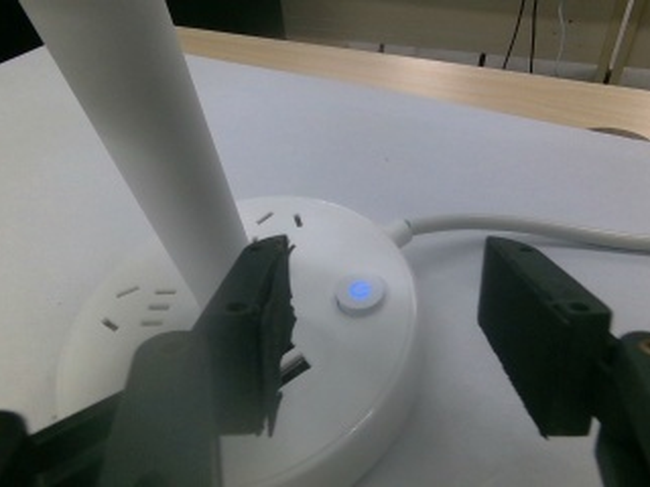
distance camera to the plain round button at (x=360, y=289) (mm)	138
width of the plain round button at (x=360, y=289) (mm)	15
